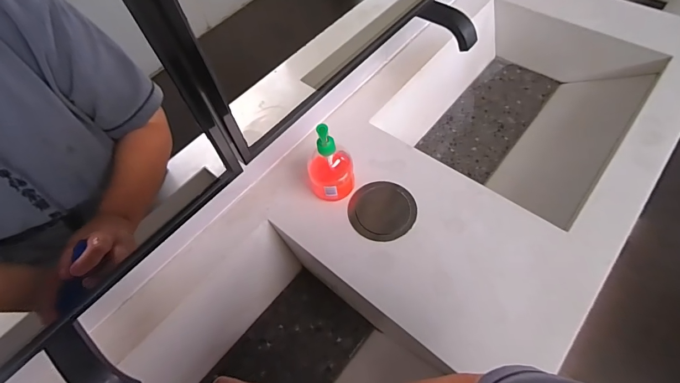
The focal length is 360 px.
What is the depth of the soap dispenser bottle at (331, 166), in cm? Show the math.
Edges: (324, 123), (334, 201)
Physical span ≈ 13.7 cm
Apparent span = √((334 − 324)² + (201 − 123)²) = 79 px
Distance = focal length × physical span / apparent span = 360 × 13.7 / 79 = 62.4 cm
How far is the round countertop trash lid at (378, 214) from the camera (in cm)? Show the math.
Edges: (347, 211), (417, 211)
Physical span ≈ 13.1 cm
Apparent span = 417 − 347 = 70 px
Distance = focal length × physical span / apparent span = 360 × 13.1 / 70 = 67.4 cm
